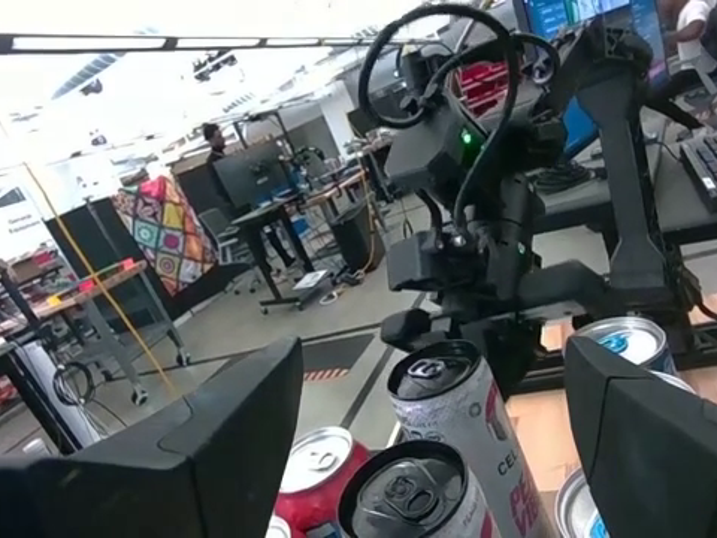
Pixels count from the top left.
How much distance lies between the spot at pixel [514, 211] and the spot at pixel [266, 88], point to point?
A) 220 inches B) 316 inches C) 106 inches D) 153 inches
A
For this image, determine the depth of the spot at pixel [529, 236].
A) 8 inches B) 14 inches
B
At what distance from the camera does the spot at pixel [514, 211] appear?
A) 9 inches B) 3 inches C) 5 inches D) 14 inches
D
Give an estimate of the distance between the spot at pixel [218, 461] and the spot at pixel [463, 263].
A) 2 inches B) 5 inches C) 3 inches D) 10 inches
D
